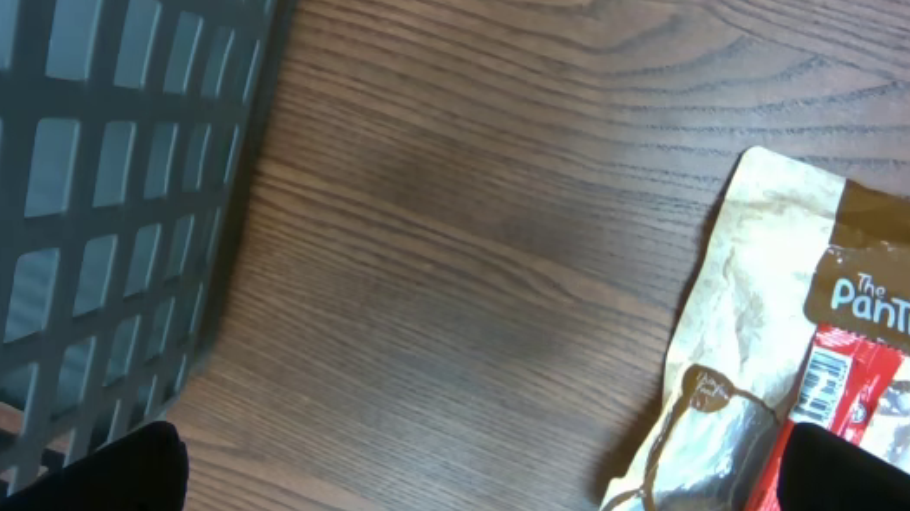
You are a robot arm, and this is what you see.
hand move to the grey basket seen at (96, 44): 3.7 inches left, 2.3 inches up, 3.0 inches forward
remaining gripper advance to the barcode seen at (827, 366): 4.4 inches
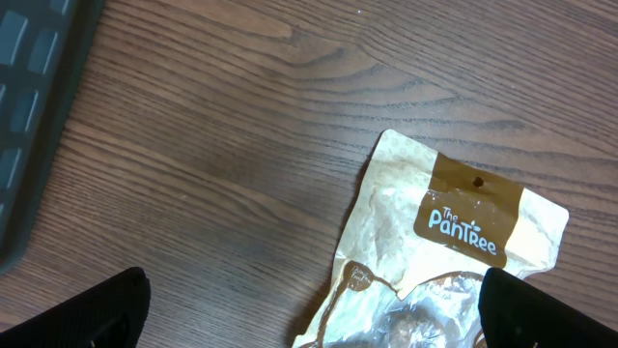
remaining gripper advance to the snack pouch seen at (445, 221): 4.3 inches
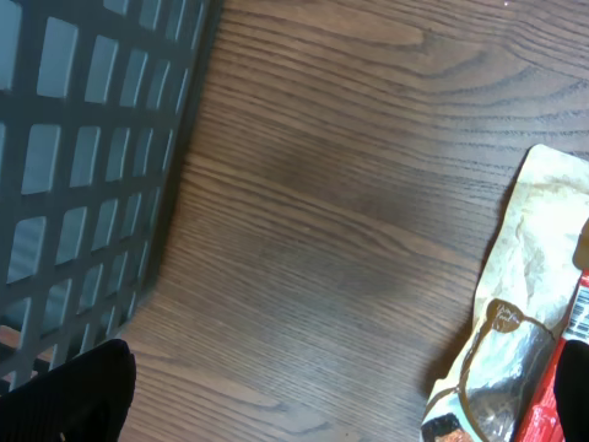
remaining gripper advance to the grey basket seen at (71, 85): 3.0 inches
